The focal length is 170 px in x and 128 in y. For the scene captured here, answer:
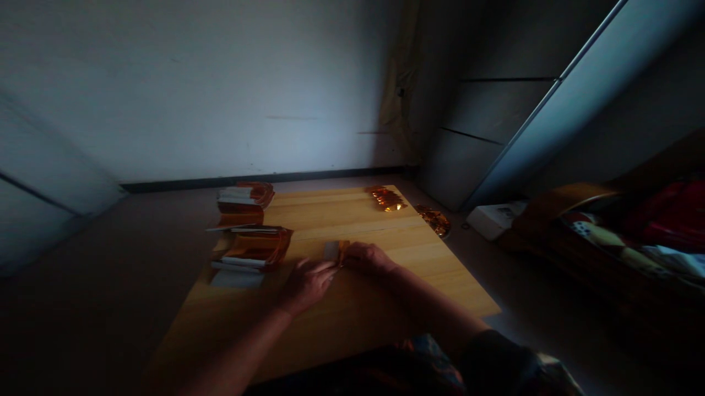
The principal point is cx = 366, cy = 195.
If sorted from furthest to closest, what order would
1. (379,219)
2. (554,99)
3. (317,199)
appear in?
1. (554,99)
2. (317,199)
3. (379,219)

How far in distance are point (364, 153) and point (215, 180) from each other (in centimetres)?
143.0

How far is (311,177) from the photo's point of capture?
1.833 meters

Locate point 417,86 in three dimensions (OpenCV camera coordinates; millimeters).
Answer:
(370, -1050, 1253)

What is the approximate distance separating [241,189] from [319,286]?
0.431 metres

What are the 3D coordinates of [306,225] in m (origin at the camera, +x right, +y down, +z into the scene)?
(-0.178, 0.122, 0.524)

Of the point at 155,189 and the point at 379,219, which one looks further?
the point at 155,189

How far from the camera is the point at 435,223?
112.6 centimetres

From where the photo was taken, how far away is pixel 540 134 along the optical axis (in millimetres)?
881

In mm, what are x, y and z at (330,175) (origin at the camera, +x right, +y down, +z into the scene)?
(-390, -294, 1917)

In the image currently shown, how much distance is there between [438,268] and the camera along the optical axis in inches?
16.73

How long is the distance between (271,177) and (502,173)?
1800mm

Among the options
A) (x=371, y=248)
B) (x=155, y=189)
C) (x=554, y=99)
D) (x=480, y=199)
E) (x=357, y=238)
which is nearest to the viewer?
(x=371, y=248)

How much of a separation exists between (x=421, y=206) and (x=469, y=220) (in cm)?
38.2

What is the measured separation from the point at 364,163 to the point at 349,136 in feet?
1.180

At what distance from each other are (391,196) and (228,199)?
53.9cm

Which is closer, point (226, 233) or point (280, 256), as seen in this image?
point (280, 256)

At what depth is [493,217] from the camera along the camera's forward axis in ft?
3.758

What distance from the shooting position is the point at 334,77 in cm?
121.9

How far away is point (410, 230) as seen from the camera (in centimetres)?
53.7

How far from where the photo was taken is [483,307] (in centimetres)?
35.4

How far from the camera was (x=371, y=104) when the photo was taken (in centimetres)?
136.2

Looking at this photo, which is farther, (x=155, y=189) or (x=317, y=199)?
(x=155, y=189)
